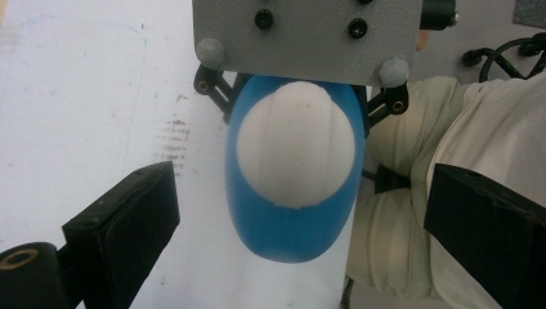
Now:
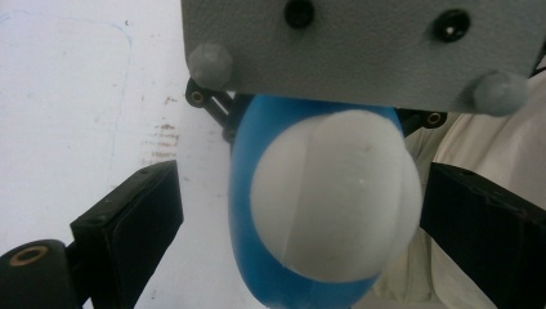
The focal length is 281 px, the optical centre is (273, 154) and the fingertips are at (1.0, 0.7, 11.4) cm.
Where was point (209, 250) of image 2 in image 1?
[215, 240]
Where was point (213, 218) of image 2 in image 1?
[220, 209]
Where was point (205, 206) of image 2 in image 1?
[212, 198]
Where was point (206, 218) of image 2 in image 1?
[214, 209]
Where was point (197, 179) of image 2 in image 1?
[205, 172]
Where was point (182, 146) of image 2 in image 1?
[191, 140]
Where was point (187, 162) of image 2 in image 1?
[196, 156]
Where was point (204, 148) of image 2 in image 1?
[212, 143]
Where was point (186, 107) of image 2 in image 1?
[195, 104]
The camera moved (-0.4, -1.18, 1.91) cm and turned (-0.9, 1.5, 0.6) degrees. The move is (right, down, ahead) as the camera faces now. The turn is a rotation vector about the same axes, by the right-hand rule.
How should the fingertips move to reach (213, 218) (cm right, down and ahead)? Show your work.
Match in image 1: (220, 209)
Lens distortion: small
Corrected for the turn = (220, 209) rotated by (0.9, -1.5, -0.6) degrees = (213, 205)
Disparity in y = 205 - 218 = -13 px
Pixels from centre = 205 - 154 = 51 px
Depth = (focal length * move down - pixels from centre * move ahead) / disparity = (281 * (-1.18) - 51 * 1.91) / (-13) = (-331.58 - 97.41) / (-13) = -428.99 / (-13) = 33.0 cm
Right of the camera = (x - centre x) * depth / focal length = (213 - 273) * 33.0 / 281 = -7.0 cm
Down from the camera = (y - centre y) * depth / focal length = (218 - 154) * 33.0 / 281 = 7.5 cm
Offset = (right, down, depth) - fingertips = (-7.0, 7.5, 33.0) - (1.0, 0.7, 11.4) = (-8.0, 6.8, 21.6) cm
Would the fingertips close on that exact spot? no
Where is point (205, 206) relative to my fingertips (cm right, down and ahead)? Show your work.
Match in image 1: (212, 198)
Lens distortion: small
Corrected for the turn = (212, 198) rotated by (0.9, -1.5, -0.6) degrees = (205, 194)
Disparity in y = 194 - 206 = -12 px
Pixels from centre = 194 - 154 = 40 px
Depth = (focal length * move down - pixels from centre * move ahead) / disparity = (281 * (-1.18) - 40 * 1.91) / (-12) = (-331.58 - 76.4) / (-12) = -407.98 / (-12) = 34.0 cm
Right of the camera = (x - centre x) * depth / focal length = (205 - 273) * 34.0 / 281 = -8.2 cm
Down from the camera = (y - centre y) * depth / focal length = (206 - 154) * 34.0 / 281 = 6.3 cm
Offset = (right, down, depth) - fingertips = (-8.2, 6.3, 34.0) - (1.0, 0.7, 11.4) = (-9.2, 5.6, 22.6) cm
Would the fingertips close on that exact spot? no
